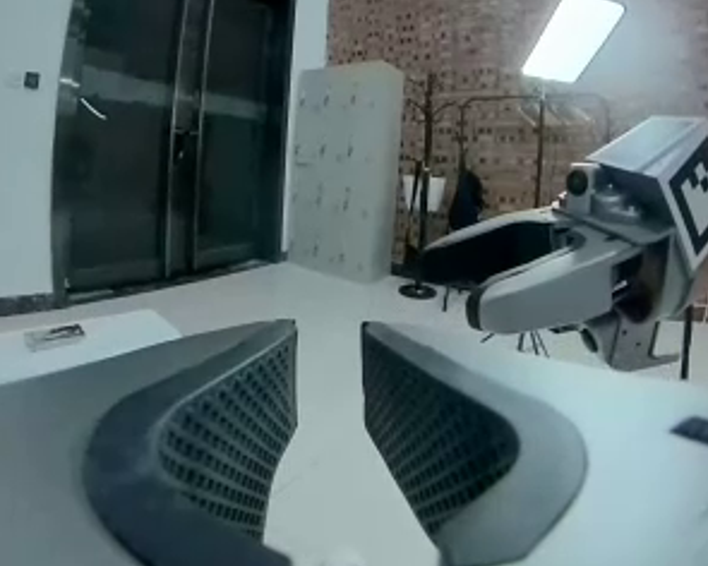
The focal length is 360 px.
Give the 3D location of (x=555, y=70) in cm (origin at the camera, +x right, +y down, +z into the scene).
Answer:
(84.7, -78.9, 119.3)

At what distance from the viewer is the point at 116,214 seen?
2165mm

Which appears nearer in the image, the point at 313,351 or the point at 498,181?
the point at 313,351

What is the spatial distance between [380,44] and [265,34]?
1.101 m

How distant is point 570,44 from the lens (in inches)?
41.73

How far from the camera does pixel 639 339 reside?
205 millimetres

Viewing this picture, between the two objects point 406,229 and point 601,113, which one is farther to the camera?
point 406,229

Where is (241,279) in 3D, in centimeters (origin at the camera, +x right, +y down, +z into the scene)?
(-90.4, -0.1, 292.8)

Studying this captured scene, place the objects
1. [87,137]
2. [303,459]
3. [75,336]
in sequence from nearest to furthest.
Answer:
[75,336], [303,459], [87,137]

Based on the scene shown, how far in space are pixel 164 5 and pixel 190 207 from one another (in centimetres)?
156.4

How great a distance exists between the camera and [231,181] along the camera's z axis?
9.537ft

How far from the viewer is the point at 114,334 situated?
19.27 inches

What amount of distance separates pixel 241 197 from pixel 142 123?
1.116 metres

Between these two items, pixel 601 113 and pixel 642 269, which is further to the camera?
pixel 601 113

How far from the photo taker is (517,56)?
226.1 centimetres

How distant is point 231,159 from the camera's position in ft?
9.296

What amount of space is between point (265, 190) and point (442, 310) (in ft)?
6.067

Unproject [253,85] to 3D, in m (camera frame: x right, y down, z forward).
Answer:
(-0.896, -1.693, 2.757)

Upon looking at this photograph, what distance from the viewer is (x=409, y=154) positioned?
9.742 feet

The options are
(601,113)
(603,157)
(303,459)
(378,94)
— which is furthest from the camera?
(378,94)

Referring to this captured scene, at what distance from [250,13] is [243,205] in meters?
1.761

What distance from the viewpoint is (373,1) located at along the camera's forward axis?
106.31 inches

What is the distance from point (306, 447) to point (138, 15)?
2677 mm
